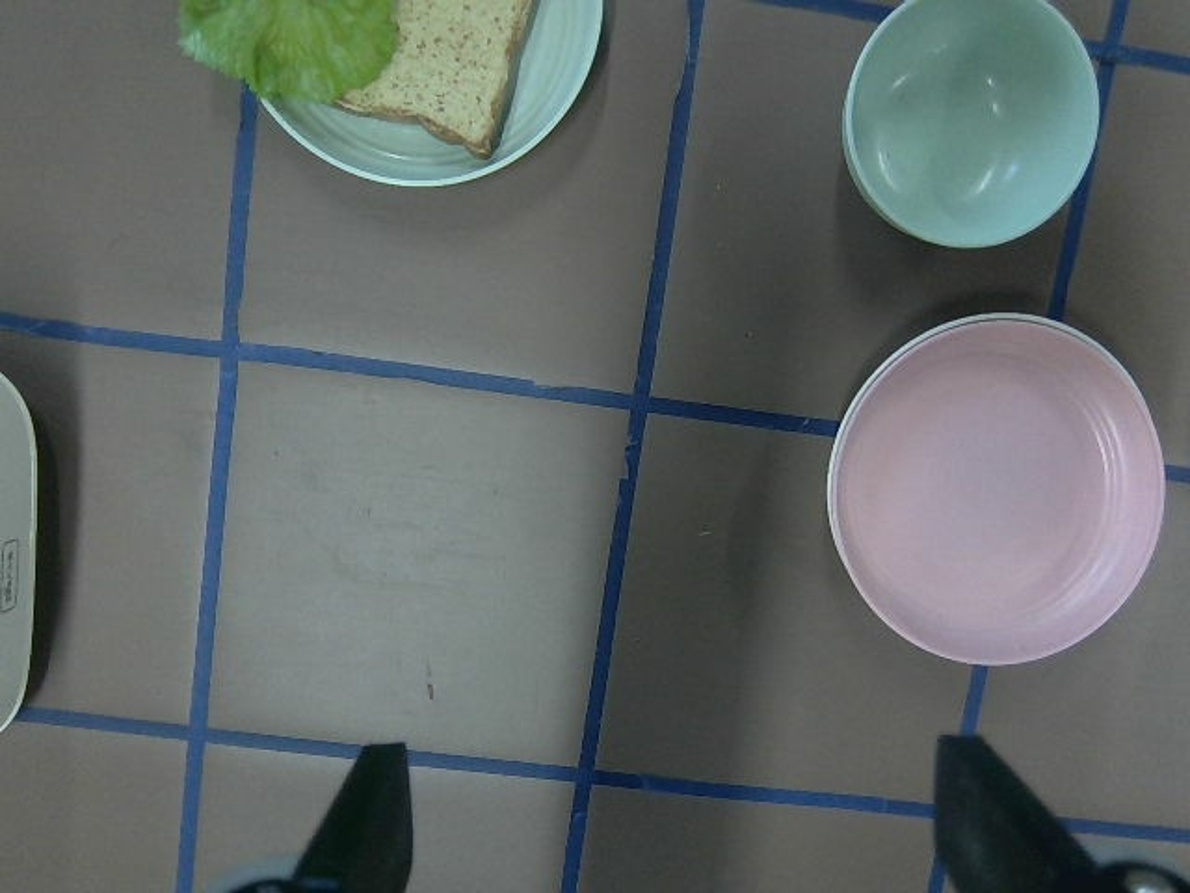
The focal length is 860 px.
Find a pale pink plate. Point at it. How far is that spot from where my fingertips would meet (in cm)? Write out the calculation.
Where the fingertips would meet: pixel (666, 759), depth ≈ 16.0 cm
Pale pink plate: pixel (997, 479), depth ≈ 53.0 cm
Ahead = object depth − fingertip depth = 53.0 − 16.0 = 37.0 cm
Right of the fingertips ≈ 23.2 cm
Down from the fingertips ≈ -4.0 cm
Straight-line distance = √(ahead² + right² + down²) = √(37.0² + 23.2² + (-4.0)²) = 43.9 cm
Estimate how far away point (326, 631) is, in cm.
53.1
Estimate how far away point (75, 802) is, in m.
0.539
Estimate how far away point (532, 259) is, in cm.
50.8
